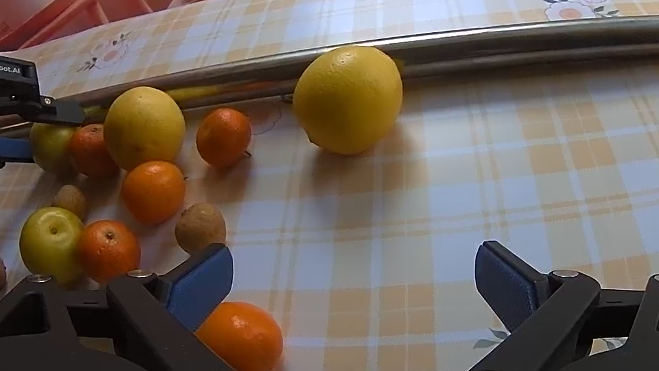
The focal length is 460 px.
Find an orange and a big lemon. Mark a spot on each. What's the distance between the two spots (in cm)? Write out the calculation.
Orange: at (153, 189), depth ≈ 24.6 cm
Big lemon: at (349, 94), depth ≈ 23.7 cm
Difference across the image ≈ 12.3 cm
Depth difference = 24.6 − 23.7 = 0.9 cm
Total distance = √(difference across the image² + depth difference²) = √(12.3² + 0.9²) = 12.3 cm
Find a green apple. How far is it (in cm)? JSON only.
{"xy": [50, 233], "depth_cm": 22.2}
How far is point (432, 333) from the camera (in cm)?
18.9
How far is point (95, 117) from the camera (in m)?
0.325
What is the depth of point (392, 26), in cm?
34.5
